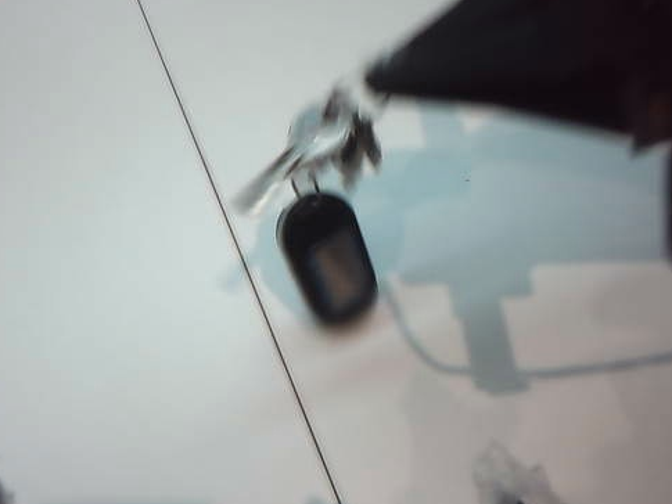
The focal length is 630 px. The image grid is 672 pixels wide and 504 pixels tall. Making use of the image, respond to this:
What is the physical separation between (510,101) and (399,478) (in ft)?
0.512

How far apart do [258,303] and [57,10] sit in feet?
0.755

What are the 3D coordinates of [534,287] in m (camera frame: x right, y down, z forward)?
(0.092, 0.017, 0.299)

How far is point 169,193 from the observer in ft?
1.045

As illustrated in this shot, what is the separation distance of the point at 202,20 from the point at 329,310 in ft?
0.683

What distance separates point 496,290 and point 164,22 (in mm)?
246

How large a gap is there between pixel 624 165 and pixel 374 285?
15.1 cm

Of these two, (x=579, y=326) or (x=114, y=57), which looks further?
(x=114, y=57)

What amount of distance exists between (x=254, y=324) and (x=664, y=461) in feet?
0.594

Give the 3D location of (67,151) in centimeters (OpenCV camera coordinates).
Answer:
(-14.3, -5.3, 32.9)

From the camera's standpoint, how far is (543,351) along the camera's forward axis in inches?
11.22

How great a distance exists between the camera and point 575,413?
27.2 cm

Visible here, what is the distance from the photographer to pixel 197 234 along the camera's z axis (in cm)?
30.8

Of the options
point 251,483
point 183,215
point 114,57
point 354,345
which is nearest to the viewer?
point 251,483

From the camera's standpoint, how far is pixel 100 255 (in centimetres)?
30.2

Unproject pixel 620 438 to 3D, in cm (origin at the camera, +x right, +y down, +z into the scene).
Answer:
(11.8, 7.8, 26.8)

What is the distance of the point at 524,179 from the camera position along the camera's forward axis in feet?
1.072

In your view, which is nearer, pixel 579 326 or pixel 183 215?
pixel 579 326

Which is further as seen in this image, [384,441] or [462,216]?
[462,216]

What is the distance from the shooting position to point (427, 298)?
29.5 cm

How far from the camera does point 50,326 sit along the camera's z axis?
0.933ft

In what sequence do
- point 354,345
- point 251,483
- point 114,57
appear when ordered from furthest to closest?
1. point 114,57
2. point 354,345
3. point 251,483

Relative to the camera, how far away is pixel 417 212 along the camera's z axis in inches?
12.45
